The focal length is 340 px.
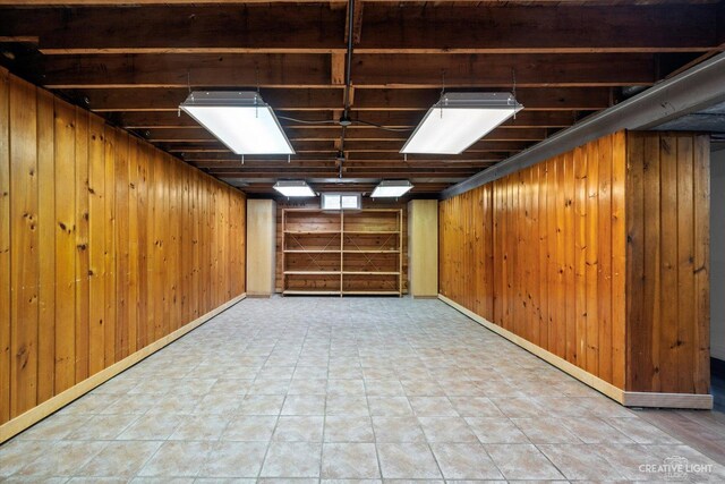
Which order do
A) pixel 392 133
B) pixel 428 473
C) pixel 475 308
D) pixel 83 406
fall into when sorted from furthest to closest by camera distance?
pixel 475 308, pixel 392 133, pixel 83 406, pixel 428 473

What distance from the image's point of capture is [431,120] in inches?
101

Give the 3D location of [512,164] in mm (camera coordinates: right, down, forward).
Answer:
(1962, -1007, 4434)

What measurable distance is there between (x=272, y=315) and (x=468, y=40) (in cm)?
511

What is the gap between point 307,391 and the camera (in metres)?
2.86

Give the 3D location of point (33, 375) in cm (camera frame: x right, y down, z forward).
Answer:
(-227, 92, 234)

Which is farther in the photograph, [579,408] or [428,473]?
[579,408]

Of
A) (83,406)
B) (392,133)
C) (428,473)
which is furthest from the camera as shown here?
(392,133)

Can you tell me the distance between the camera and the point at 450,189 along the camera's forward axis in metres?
6.99

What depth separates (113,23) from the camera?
1.98 metres

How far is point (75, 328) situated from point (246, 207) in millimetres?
5221

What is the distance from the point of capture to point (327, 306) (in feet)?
22.2

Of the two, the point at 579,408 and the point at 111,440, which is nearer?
the point at 111,440

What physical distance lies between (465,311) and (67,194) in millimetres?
5573

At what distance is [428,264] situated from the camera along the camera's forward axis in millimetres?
7758

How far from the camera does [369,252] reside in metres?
8.03

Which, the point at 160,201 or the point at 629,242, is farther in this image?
the point at 160,201

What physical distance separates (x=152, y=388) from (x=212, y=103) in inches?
95.7

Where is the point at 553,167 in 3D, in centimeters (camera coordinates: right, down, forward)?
(200, -78, 355)

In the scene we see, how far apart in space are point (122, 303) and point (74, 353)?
0.68 metres

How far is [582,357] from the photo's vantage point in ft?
10.2

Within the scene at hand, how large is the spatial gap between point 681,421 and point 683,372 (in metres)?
0.39

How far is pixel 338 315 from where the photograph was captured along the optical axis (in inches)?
233
